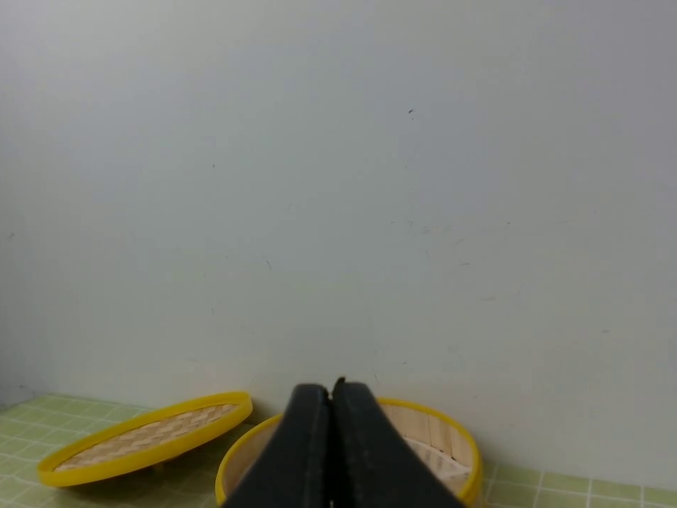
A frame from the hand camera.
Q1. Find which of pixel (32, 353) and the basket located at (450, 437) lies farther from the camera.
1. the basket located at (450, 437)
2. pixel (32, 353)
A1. 2.

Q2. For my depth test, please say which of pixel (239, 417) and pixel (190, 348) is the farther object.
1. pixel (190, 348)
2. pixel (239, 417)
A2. 1.

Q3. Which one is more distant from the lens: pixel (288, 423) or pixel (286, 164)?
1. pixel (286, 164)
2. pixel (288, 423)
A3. 1.

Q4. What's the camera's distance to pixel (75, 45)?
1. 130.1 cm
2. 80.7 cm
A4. 2.

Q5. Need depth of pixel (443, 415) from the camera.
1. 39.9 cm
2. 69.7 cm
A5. 2.

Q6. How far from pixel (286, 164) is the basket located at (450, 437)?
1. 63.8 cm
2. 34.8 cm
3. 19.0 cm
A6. 2.

